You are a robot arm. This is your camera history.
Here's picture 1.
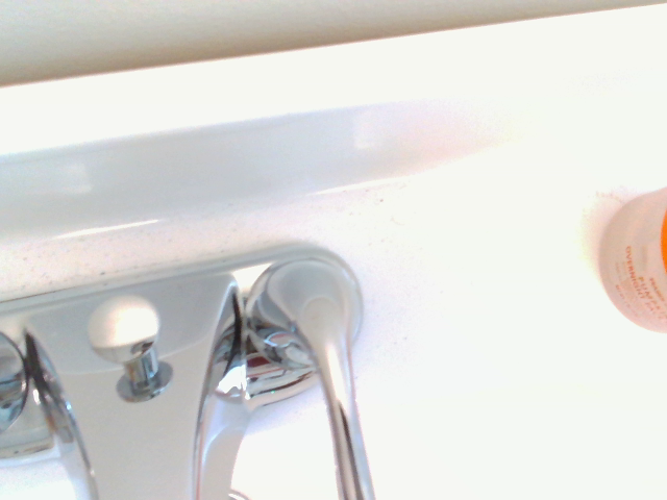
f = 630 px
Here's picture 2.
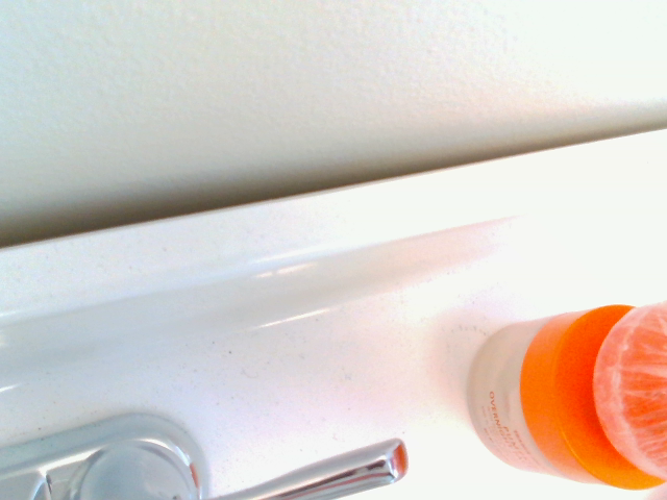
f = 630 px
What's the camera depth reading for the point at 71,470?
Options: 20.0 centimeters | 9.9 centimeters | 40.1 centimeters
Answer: 20.0 centimeters
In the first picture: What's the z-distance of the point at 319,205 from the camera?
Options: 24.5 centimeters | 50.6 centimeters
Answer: 24.5 centimeters
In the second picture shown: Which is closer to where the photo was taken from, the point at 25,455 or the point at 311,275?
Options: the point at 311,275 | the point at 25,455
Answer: the point at 25,455
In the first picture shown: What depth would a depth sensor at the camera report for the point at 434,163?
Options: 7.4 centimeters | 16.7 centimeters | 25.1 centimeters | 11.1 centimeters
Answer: 25.1 centimeters
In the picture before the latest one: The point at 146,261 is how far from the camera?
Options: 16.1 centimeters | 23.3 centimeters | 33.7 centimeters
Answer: 23.3 centimeters
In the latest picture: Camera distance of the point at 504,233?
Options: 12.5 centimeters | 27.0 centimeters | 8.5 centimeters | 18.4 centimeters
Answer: 27.0 centimeters
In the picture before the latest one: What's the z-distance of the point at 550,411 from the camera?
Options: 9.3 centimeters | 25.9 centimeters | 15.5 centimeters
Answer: 25.9 centimeters
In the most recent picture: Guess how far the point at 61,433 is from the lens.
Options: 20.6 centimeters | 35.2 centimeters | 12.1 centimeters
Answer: 20.6 centimeters
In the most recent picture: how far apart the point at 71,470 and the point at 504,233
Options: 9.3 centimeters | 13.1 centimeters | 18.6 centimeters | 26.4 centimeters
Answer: 18.6 centimeters
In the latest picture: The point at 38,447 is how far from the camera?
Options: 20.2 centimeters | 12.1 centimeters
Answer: 20.2 centimeters
